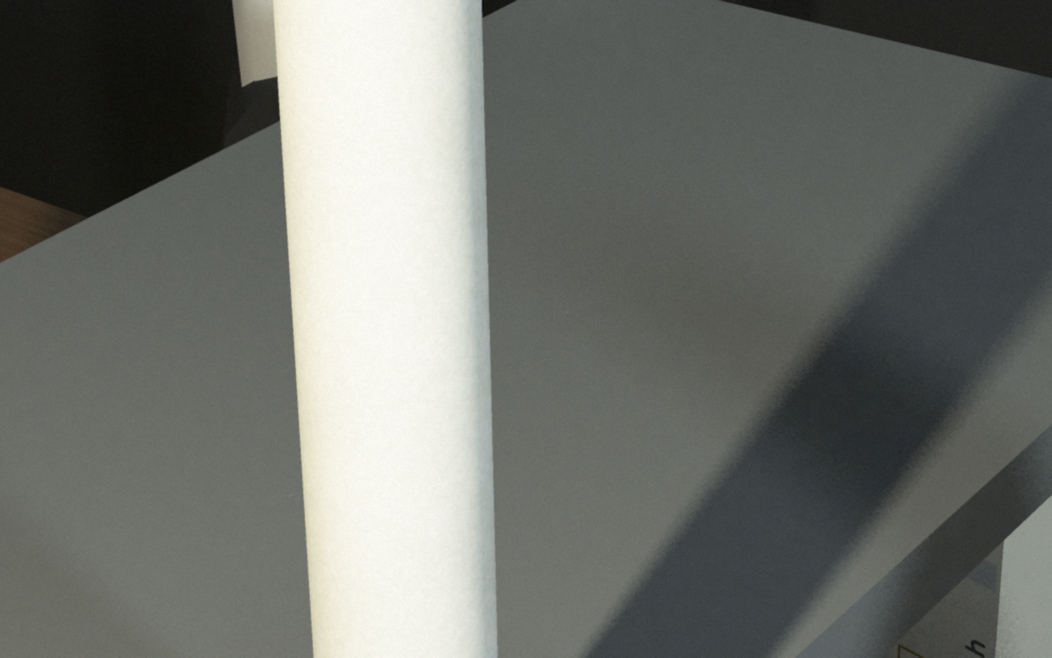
closer to camera (the spot at pixel <605, 58> vs the spot at pixel <911, 558>): spot at pixel <911, 558>
camera range to the spot at pixel <1021, 172> (millimetres): 535
estimated depth of the spot at pixel <496, 466> (millimetres): 438
